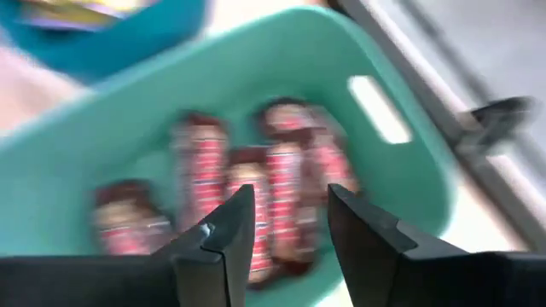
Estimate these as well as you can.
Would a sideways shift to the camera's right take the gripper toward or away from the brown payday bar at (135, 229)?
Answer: Away from
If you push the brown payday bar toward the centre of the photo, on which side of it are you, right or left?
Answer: Left
